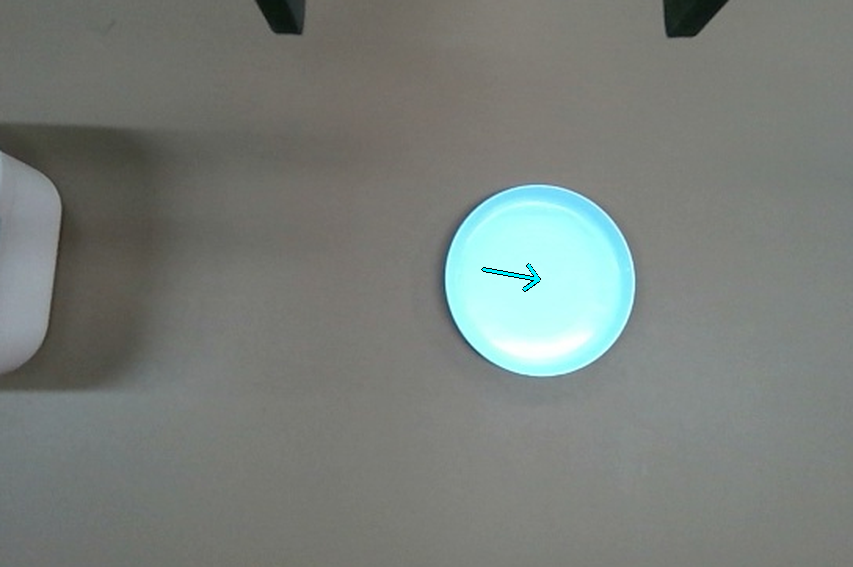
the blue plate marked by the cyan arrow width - 18.9 centimeters
